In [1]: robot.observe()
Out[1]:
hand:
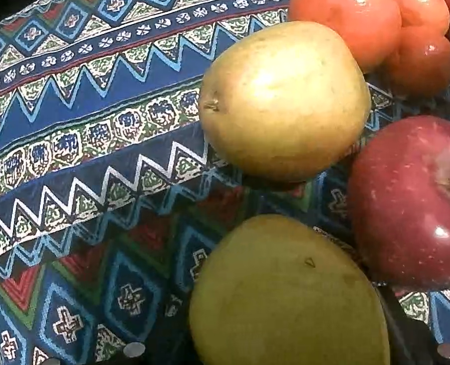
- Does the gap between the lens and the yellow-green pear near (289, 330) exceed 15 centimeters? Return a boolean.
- false
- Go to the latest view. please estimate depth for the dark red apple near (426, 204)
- 7.9 centimeters
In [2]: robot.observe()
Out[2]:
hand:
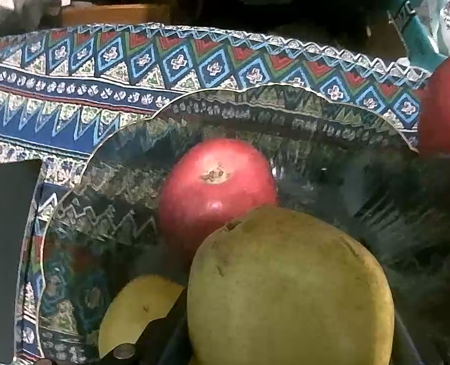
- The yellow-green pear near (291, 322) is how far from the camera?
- 6.6 centimeters
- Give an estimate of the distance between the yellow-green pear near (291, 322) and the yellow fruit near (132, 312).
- 8.1 centimeters
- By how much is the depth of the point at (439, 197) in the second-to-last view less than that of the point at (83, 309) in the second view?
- 8.9 centimeters
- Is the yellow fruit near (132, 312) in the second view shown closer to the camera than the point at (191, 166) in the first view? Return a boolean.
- true
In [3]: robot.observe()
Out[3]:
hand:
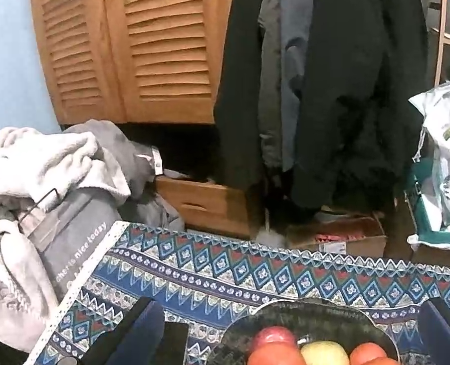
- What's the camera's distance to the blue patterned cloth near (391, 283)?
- 40.9 centimeters
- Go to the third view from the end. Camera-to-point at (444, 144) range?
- 8.5 centimeters
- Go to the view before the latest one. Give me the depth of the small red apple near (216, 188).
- 14.9 centimeters
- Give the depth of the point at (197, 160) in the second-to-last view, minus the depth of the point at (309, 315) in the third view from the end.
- 9.0 centimeters
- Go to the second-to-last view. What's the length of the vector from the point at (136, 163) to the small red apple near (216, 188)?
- 9.8 centimeters
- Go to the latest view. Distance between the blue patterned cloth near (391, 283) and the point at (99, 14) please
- 95.9 centimeters
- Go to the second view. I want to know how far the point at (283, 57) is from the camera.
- 26.6 centimeters
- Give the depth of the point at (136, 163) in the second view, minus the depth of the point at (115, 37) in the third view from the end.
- 3.3 centimeters
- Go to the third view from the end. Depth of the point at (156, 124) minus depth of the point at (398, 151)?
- 7.0 centimeters
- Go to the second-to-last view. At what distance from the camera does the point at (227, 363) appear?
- 6.8 centimeters
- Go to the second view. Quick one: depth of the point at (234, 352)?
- 6.7 centimeters
